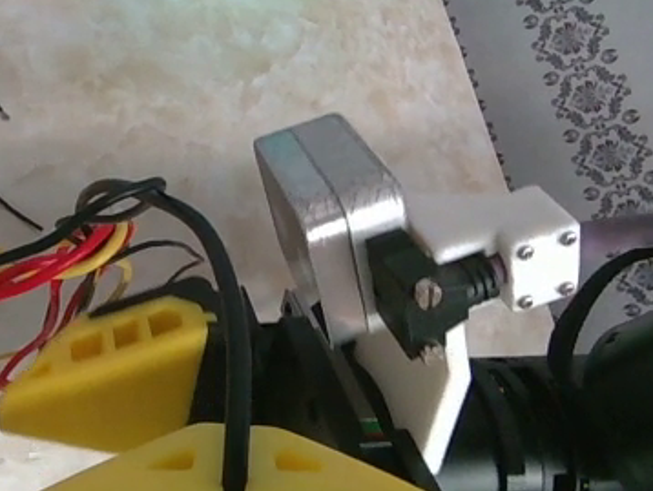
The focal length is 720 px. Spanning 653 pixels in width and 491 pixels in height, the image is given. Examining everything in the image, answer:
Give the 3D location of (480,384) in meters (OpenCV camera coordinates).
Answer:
(0.043, 0.039, 0.216)

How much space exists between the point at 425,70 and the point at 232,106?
0.827 ft

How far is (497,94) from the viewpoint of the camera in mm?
764

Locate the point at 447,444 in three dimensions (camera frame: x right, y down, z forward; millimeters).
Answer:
(31, 52, 199)

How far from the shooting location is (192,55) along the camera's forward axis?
421mm

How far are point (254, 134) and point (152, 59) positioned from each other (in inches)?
3.28

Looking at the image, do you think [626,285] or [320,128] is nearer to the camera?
[320,128]

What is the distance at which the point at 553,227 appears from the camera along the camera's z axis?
0.474 feet

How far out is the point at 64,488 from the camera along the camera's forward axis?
0.073m

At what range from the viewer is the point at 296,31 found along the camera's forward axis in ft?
1.657

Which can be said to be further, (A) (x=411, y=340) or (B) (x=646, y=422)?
(B) (x=646, y=422)

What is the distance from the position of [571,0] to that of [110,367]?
0.642m

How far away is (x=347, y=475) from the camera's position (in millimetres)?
79

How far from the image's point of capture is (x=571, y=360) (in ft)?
0.736

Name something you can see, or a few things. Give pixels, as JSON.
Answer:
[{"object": "black strand", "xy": [238, 360]}]

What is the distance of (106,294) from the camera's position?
0.338 metres

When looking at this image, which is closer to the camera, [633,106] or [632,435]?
[632,435]

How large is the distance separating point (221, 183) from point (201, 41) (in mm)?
91
